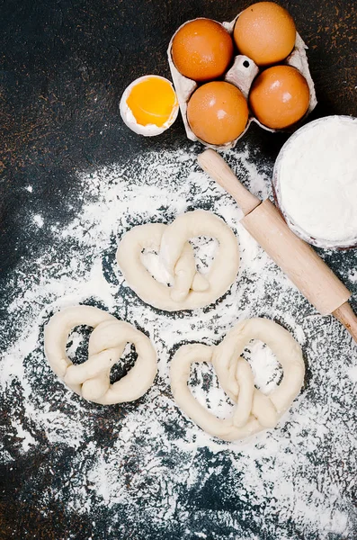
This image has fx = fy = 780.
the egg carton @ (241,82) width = 9.8 centimetres
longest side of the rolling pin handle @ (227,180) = 5.6 centimetres
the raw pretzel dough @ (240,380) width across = 10.0 centimetres
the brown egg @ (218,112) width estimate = 4.4 centimetres
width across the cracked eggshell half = 4.4 centimetres
